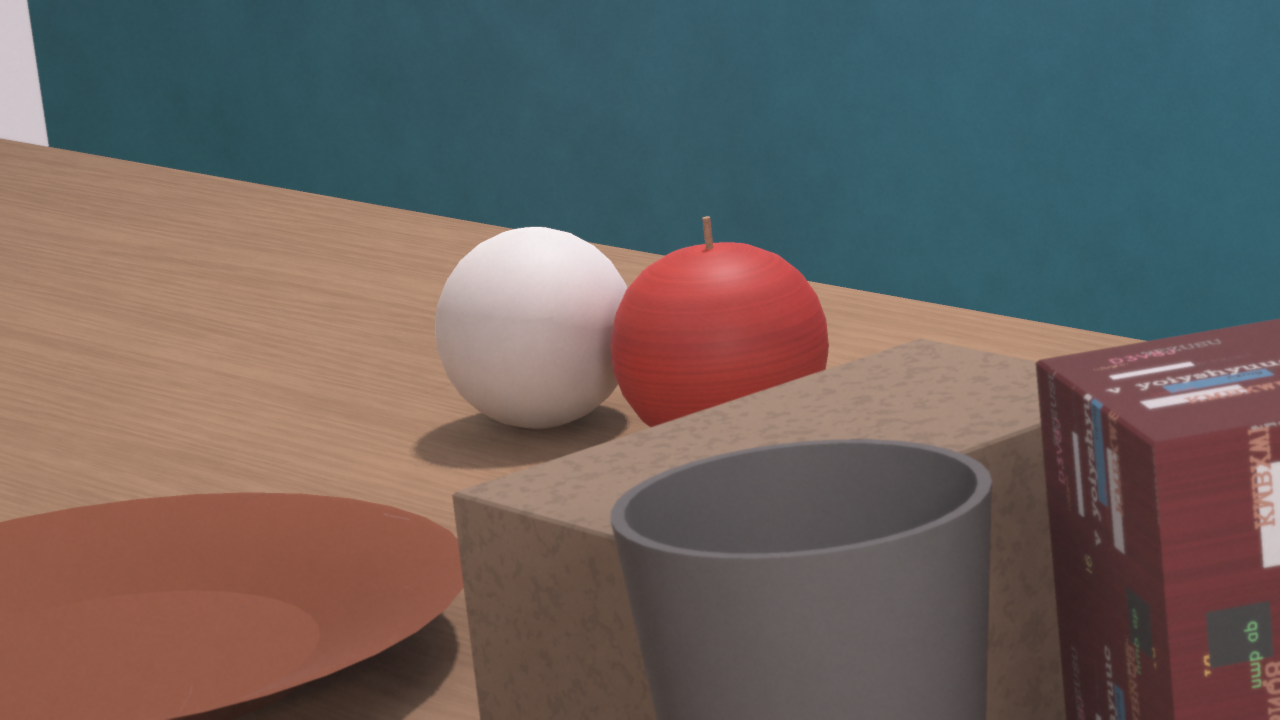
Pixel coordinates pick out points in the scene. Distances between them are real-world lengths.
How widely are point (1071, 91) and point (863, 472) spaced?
0.941 metres

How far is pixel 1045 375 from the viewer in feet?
2.973

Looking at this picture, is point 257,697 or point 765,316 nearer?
point 257,697

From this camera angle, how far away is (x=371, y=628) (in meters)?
1.167

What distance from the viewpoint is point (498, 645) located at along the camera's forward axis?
1032 millimetres

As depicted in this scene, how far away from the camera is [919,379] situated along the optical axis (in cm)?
108.4

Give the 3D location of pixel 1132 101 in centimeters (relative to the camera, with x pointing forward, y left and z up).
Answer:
(182.3, -21.6, 11.3)

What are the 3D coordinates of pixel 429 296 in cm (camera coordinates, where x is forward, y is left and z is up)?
(157.7, 8.0, 2.4)

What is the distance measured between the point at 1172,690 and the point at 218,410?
651 millimetres

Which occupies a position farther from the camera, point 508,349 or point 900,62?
point 900,62

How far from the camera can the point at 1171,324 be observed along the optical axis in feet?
6.032

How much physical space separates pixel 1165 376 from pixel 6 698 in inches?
16.18

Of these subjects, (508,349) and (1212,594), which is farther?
(508,349)

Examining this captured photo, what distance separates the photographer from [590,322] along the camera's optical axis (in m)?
1.353

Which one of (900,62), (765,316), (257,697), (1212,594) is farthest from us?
(900,62)

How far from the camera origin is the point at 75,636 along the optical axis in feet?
3.975

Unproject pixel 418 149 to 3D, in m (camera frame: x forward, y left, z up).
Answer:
(2.245, 0.120, 0.114)

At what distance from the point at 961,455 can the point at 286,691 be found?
29.1 cm

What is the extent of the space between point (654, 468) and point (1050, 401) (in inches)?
6.07

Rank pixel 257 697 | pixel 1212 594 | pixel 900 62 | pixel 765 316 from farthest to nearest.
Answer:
pixel 900 62, pixel 765 316, pixel 257 697, pixel 1212 594

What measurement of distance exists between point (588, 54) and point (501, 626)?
3.619 ft

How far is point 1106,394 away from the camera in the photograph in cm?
87.9

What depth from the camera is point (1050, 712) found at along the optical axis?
1050 millimetres
